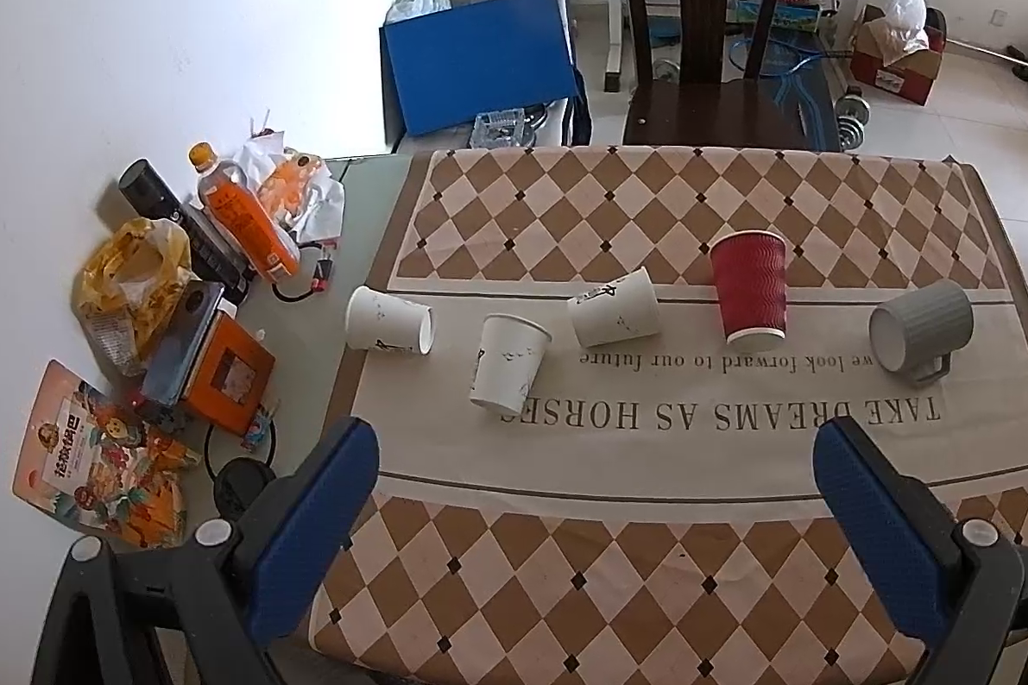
If a person looks straight into the lens, is the ribbed grey ceramic mug at <917, 332> on their right side relative to the red cup at <749, 261>?
No
If a tool sweeps the ribbed grey ceramic mug at <917, 332> rightward in the camera image, does the ribbed grey ceramic mug at <917, 332> get closer to the red cup at <749, 261>?
No
